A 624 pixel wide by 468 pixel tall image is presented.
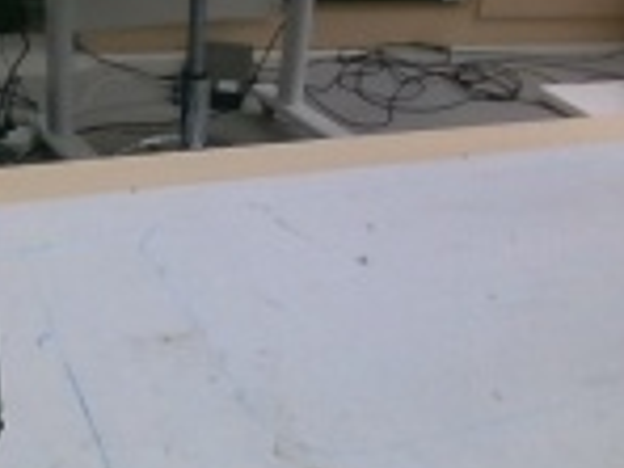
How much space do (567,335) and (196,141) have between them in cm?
134.5

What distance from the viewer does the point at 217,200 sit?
46.0 cm

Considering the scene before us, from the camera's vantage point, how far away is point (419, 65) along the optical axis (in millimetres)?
2883

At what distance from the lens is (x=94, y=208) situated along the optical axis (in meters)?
0.440

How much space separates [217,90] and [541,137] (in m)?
1.843

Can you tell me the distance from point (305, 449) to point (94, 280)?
0.129 metres

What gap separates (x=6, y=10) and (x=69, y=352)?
8.636ft

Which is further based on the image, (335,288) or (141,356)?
(335,288)

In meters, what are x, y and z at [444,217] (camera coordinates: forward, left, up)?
(0.470, -0.066, 0.009)

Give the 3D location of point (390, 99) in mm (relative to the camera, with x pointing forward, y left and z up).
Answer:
(2588, -214, 379)

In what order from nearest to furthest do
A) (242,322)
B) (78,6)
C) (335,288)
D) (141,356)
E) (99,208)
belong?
(141,356), (242,322), (335,288), (99,208), (78,6)

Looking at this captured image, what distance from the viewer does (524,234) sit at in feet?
1.523

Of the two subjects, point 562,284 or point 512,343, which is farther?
point 562,284

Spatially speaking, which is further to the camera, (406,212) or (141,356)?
(406,212)

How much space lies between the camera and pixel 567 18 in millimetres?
3218

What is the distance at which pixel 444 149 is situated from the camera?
0.569m

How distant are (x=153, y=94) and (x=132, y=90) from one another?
60 mm

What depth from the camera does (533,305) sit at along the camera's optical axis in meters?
0.402

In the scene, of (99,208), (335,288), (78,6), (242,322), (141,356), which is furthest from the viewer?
(78,6)

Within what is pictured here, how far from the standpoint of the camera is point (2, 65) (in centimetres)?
249.7

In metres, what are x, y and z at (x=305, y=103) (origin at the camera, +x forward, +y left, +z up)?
(2.459, 0.021, 0.350)

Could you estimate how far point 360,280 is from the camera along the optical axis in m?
0.405

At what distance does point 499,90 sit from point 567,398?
247.7 centimetres
